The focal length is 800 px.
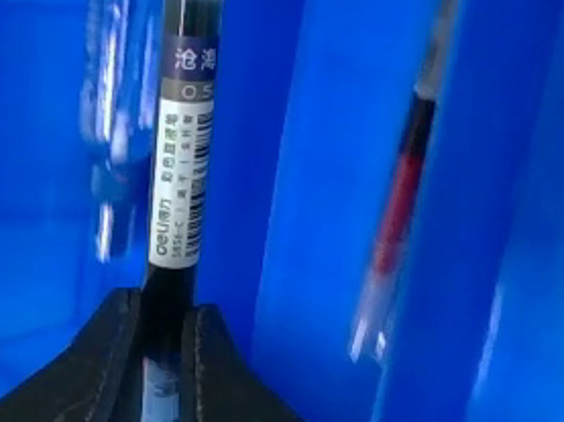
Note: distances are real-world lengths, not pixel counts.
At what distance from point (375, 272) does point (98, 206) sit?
4.38 inches

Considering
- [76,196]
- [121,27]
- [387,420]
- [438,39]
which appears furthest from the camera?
[76,196]

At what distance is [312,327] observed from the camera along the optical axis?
0.874ft

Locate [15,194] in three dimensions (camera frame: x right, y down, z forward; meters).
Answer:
(-0.097, -0.006, 0.283)

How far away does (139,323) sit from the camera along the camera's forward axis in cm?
13.2

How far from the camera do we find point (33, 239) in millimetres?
293

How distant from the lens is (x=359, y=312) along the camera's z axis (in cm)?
25.5

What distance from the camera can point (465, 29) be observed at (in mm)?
179

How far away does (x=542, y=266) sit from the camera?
0.221 meters

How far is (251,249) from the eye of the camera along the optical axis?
0.880 ft

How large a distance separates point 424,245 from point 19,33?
162 mm

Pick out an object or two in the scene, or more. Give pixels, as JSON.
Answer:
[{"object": "clear blue-capped tube", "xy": [190, 98]}, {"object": "red pen", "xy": [410, 160]}, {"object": "clear pen", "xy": [106, 80]}]

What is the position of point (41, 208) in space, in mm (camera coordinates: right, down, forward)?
(-90, -1, 293)

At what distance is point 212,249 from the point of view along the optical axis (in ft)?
0.836

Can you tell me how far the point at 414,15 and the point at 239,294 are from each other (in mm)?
104

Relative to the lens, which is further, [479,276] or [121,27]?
[121,27]

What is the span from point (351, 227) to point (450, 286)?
5.5 centimetres
